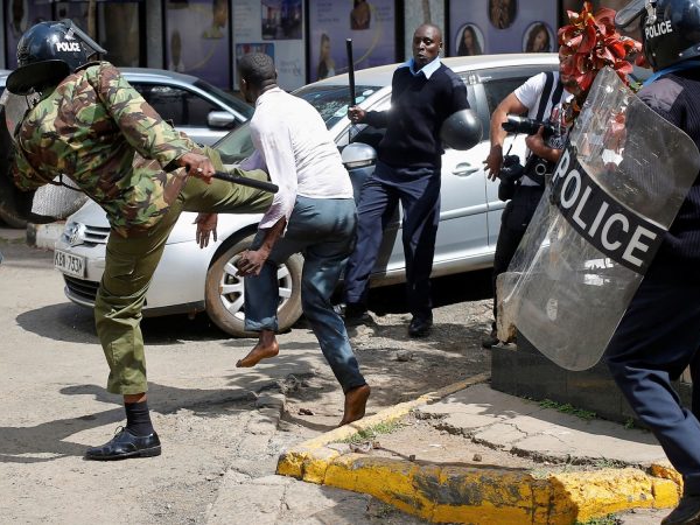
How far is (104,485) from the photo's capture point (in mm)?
5328

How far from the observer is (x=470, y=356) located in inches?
299

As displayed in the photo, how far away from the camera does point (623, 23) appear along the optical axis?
204 inches

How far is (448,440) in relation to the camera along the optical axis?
550cm

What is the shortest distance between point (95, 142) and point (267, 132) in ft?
2.76

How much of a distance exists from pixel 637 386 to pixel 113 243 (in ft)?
8.47

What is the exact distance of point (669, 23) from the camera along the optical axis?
396 cm

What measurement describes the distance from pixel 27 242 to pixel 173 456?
7.01 meters

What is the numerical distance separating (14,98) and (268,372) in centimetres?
229

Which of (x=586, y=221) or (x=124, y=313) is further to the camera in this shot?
(x=124, y=313)

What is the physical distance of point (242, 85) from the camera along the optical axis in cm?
611

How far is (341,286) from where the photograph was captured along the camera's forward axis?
335 inches

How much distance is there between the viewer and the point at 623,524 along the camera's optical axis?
4520 mm

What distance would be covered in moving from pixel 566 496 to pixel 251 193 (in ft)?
6.95

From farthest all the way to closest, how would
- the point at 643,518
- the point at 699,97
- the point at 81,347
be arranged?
the point at 81,347, the point at 643,518, the point at 699,97

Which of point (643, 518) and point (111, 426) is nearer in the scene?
point (643, 518)

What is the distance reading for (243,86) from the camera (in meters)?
6.07

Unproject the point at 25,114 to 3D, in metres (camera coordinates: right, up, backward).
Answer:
(-1.42, 0.65, -5.45)

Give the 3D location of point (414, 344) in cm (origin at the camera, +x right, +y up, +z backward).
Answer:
(41, -52, -789)

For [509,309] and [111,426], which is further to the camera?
[111,426]

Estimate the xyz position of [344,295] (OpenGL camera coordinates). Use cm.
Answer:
(-3, -22, -816)

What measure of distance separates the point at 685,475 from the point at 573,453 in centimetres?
124

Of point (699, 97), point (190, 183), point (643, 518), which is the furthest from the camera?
point (190, 183)
